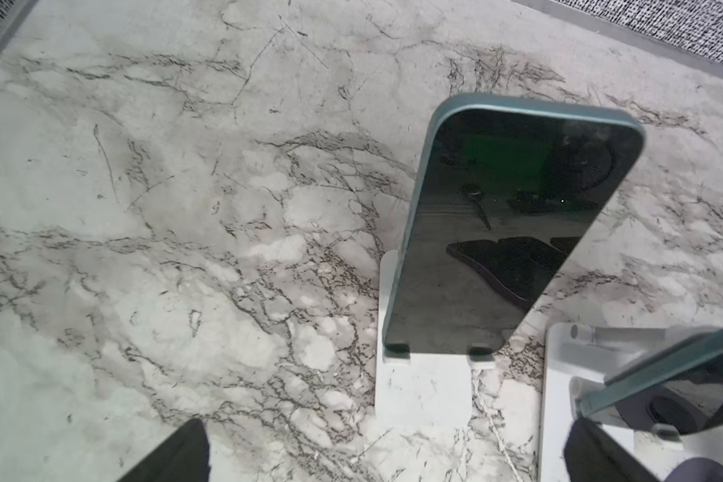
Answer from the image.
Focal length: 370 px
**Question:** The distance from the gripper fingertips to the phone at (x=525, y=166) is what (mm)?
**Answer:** 87 mm

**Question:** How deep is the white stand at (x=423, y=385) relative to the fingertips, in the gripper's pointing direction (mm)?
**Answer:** 111 mm

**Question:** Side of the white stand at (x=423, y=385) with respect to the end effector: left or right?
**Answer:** right

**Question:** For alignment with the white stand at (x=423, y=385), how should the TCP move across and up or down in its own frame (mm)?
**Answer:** 27 mm right; 109 mm down

